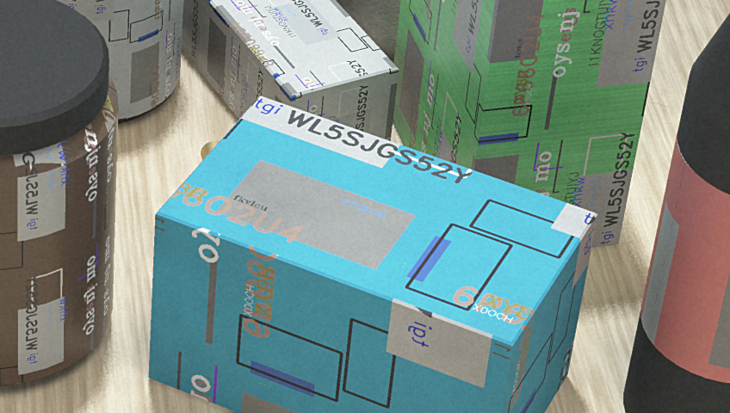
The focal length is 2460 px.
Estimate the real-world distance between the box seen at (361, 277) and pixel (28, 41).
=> 0.133 m.
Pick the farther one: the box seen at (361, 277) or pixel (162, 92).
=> Pixel (162, 92).
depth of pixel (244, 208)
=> 0.806 m.
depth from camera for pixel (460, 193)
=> 0.822 m.
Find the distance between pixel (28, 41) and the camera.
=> 0.800 m.
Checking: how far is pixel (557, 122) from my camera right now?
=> 0.879 m.
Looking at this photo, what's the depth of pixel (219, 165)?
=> 0.823 m.
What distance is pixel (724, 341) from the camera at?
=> 0.801 m.
